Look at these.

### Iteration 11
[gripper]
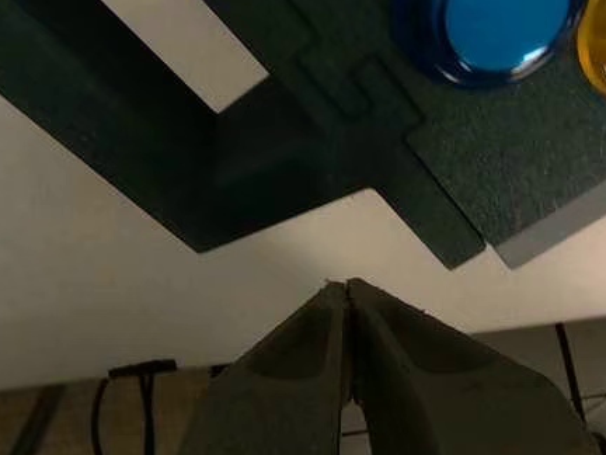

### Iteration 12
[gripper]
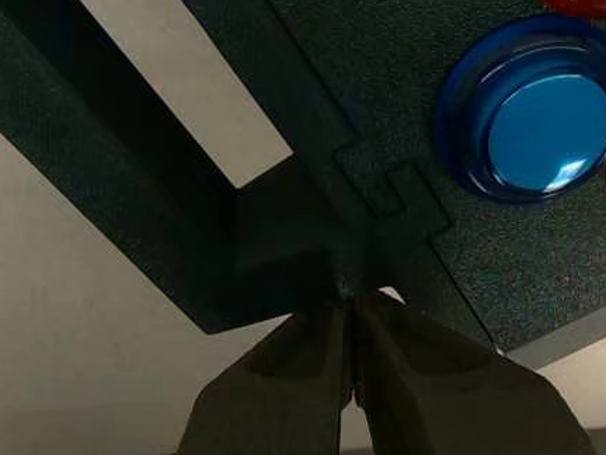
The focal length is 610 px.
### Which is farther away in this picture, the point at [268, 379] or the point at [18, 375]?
point at [18, 375]

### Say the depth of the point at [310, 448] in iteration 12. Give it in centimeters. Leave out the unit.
7.2

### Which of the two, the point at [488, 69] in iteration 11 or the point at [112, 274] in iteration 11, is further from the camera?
point at [112, 274] in iteration 11

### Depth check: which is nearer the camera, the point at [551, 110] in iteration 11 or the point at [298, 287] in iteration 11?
point at [551, 110] in iteration 11

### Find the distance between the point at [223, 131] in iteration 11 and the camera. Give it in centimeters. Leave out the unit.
13.1

